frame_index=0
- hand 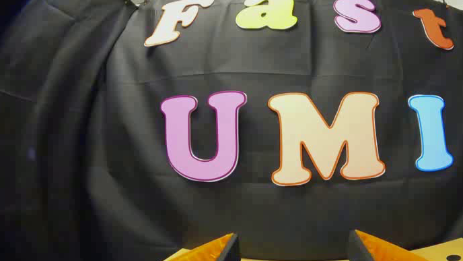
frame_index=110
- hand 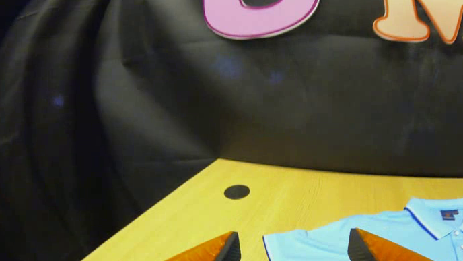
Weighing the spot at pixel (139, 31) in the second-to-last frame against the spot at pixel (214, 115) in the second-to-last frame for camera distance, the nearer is the spot at pixel (214, 115) in the second-to-last frame.
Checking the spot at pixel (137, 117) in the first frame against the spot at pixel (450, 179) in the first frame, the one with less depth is the spot at pixel (450, 179) in the first frame.
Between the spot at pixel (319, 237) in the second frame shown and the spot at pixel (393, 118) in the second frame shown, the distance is 28.1 cm.
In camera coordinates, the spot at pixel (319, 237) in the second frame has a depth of 23.9 cm.
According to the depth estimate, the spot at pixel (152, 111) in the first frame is 73.2 cm from the camera.
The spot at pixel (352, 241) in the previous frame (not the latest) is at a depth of 10.8 cm.
